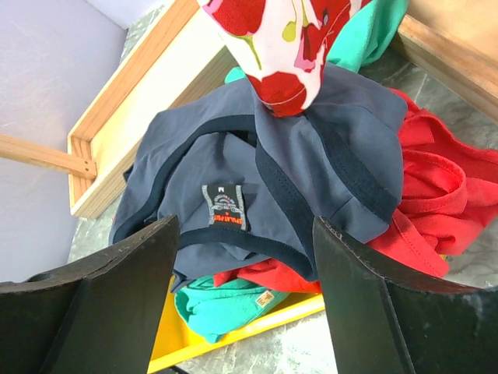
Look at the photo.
Query: Would a 8 cm advance of the TCP along its approach vector fall short of the red garment at x=448, y=204?
[A] Yes
[B] No
Result: B
Query: Is the red garment at x=448, y=204 left or right of the gripper, and by how much?
[A] 14 cm to the left
[B] 14 cm to the right
Result: B
